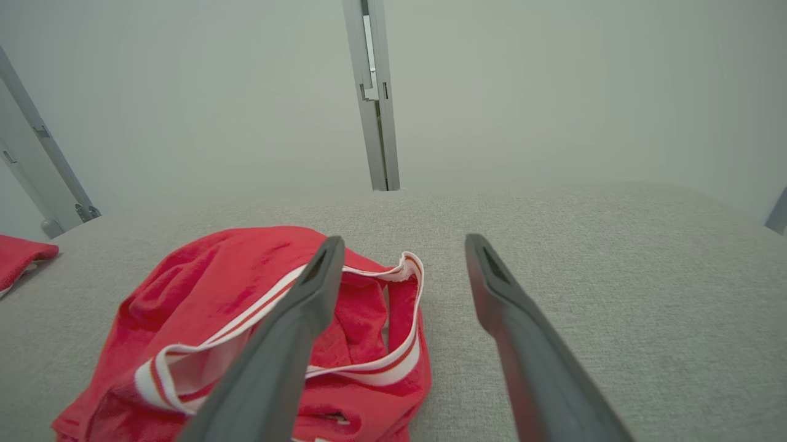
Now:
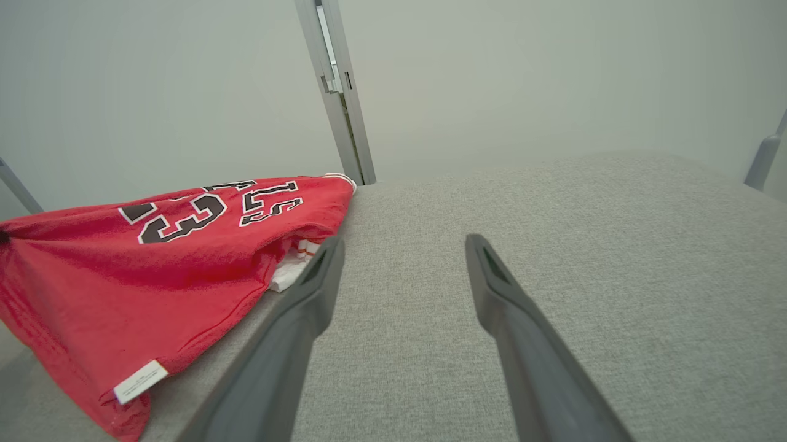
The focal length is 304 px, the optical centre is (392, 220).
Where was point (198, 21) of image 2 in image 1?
[251, 22]
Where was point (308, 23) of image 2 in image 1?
[353, 29]
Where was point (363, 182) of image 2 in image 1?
[387, 188]
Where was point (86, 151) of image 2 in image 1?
[128, 132]
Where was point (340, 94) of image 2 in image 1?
[376, 102]
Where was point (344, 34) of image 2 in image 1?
[386, 46]
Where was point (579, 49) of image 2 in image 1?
[611, 81]
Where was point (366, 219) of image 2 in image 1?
[397, 222]
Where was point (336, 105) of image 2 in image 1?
[370, 112]
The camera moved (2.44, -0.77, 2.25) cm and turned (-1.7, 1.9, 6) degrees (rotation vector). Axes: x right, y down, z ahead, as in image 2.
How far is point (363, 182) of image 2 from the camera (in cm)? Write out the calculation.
Match in image 1: (387, 188)
Lens distortion: small
Corrected for the turn = (387, 188) rotated by (1.7, -1.9, -6) degrees = (373, 180)
Parallax in x = 373 - 363 = 10 px
Pixels from centre = 373 - 392 = -19 px
Depth = (focal length × move right - pixels from centre × move ahead) / parallax = (304 × 2.44 - (-19) × 2.25) / 10 = (741.76 - (-42.75)) / 10 = 784.51 / 10 = 78.5 cm
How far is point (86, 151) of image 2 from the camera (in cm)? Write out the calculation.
Match in image 1: (128, 132)
Lens distortion: too large to triangulate
Depth by eye ≈ 77.5 cm
